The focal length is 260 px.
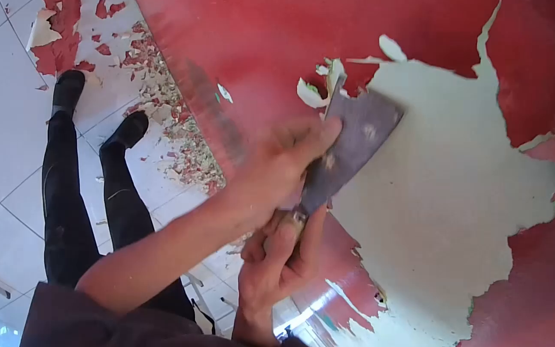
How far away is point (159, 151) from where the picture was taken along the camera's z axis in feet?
3.80

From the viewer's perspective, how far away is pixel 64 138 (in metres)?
0.69

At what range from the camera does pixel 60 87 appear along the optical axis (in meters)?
0.69

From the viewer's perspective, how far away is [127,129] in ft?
3.18

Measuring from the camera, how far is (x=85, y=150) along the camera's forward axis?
0.91 meters

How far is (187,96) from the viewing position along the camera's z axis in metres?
1.04

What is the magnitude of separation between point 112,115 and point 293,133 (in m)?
1.00

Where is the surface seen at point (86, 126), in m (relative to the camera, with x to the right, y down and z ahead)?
(-0.775, -0.184, 0.858)

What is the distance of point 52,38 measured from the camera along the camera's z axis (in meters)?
0.57

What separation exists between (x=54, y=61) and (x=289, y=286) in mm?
1025

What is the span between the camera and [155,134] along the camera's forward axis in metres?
1.10

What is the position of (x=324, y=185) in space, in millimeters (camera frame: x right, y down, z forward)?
(39, 11, 219)

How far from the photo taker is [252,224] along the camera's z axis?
0.23m

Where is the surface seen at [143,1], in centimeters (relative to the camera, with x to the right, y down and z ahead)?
(-46.5, -62.1, 71.1)
